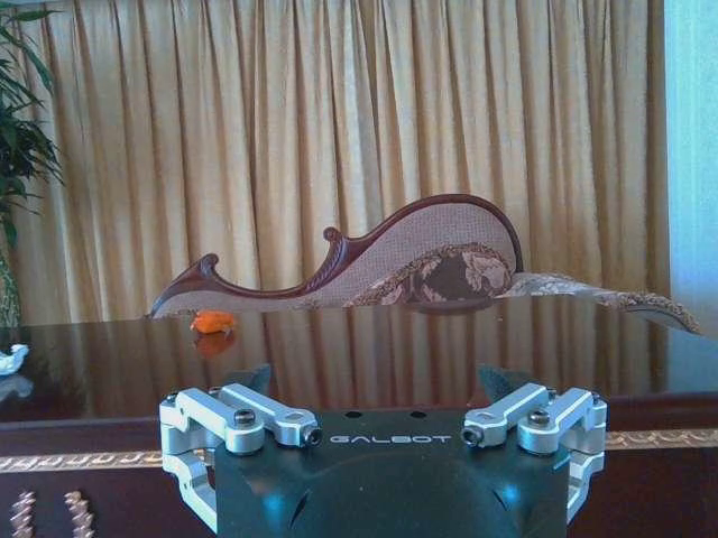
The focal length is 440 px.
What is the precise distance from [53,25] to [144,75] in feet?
1.910

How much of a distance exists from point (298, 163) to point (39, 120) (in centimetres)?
149.2

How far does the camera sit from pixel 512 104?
237.0 centimetres

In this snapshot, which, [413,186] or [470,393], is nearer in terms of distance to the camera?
[470,393]

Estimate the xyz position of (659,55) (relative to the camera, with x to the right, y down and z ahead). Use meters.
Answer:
(1.613, -1.149, 2.307)

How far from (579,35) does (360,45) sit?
1.170 m

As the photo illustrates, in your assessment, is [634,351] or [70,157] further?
[70,157]

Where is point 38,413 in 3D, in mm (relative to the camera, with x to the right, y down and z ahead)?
(-267, 119, 367)

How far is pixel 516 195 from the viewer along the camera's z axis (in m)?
2.393

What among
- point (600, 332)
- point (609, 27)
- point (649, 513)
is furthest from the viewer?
point (609, 27)

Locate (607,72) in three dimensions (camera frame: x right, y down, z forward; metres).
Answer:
(1.368, -1.082, 2.354)

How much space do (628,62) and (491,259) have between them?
159.9 cm

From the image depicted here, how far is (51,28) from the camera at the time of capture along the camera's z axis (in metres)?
2.437

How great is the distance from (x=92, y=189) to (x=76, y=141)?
28.3 centimetres

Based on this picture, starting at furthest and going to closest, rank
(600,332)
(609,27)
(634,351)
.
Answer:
(609,27) → (600,332) → (634,351)

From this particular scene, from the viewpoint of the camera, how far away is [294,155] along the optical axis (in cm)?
243.6

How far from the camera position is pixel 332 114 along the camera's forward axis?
94.69 inches

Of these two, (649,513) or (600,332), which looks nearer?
(649,513)

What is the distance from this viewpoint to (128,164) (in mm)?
2482

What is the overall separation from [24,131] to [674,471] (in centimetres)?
243.7

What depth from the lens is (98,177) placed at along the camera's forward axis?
2.495 metres

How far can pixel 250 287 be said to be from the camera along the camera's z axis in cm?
245.1

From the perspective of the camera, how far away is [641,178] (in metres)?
2.364
